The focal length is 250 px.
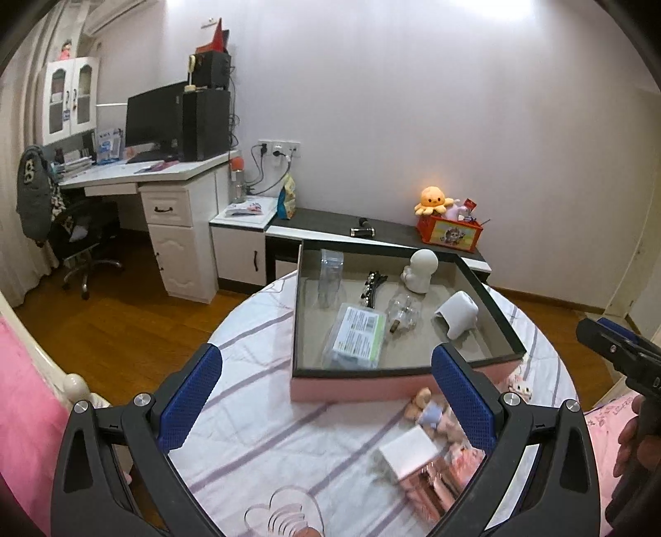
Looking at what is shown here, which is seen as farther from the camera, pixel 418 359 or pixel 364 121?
pixel 364 121

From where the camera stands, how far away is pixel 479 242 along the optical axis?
4.700 ft

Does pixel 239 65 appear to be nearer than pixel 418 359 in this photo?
No

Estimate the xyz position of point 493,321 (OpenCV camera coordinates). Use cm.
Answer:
(24.1, 7.0, 30.0)

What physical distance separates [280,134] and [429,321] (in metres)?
1.283

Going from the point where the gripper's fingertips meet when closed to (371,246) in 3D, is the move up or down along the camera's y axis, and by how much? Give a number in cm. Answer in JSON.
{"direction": "up", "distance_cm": 7.5}

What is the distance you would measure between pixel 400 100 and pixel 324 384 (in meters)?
1.368

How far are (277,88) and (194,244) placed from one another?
0.925m

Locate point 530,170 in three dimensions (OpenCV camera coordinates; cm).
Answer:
(129.0, -63.3, 111.2)

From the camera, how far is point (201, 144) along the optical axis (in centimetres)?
101.0

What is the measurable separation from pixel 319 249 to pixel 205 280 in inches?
40.88

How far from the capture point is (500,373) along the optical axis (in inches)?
9.45

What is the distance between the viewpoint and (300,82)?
1.069 m

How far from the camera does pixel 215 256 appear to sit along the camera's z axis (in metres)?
1.283

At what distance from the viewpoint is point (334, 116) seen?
3.811ft

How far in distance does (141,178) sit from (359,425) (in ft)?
4.060

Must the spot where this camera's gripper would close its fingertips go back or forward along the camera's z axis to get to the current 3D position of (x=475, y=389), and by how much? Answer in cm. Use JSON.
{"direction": "back", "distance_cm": 6.1}

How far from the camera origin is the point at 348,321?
0.936 ft

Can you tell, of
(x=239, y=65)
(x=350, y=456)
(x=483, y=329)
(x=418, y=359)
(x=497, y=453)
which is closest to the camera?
(x=497, y=453)

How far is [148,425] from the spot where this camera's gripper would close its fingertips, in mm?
95

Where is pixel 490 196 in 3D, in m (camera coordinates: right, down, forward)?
(1.010, -0.460, 1.262)

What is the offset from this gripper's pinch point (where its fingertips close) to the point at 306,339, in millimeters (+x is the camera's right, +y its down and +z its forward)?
(-21, 46, 168)

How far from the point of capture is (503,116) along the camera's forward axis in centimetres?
98.0

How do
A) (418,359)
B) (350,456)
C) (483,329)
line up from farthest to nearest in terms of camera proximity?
(483,329), (418,359), (350,456)

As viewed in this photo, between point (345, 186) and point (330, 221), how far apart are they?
0.232 meters

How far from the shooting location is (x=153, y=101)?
0.992 m

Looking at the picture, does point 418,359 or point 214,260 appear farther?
point 214,260
